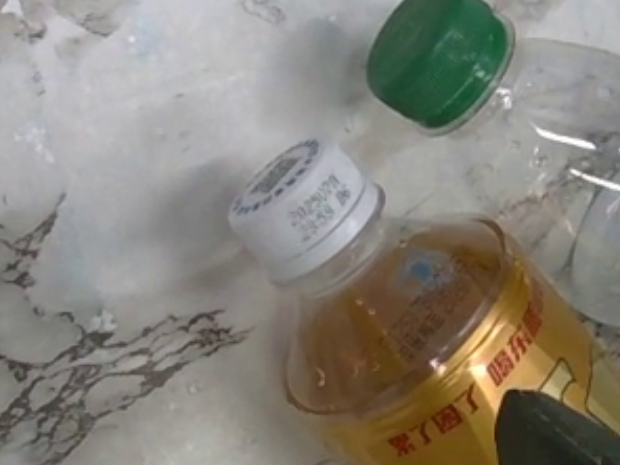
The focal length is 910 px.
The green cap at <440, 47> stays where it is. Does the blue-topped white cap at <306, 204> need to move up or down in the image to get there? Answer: up
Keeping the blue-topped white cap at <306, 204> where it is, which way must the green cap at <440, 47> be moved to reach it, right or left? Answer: left
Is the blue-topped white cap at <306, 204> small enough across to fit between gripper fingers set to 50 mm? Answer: yep
